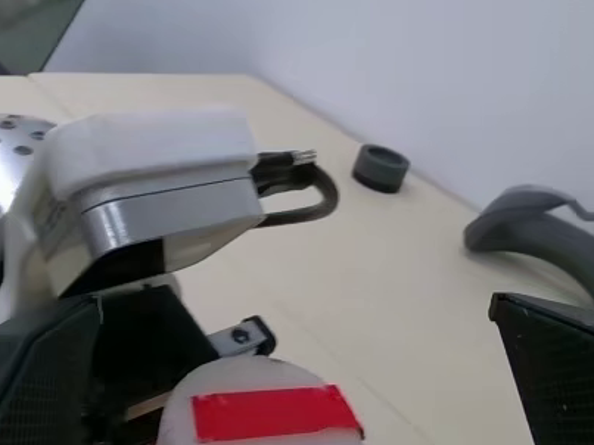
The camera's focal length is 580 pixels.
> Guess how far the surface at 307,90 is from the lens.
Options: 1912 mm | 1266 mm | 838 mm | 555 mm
838 mm
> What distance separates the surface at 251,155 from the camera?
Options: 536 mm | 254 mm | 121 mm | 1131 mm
121 mm
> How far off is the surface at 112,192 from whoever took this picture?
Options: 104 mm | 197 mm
104 mm
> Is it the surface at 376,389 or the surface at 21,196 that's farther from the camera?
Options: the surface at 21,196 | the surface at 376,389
the surface at 376,389
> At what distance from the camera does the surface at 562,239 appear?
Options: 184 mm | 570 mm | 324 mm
570 mm
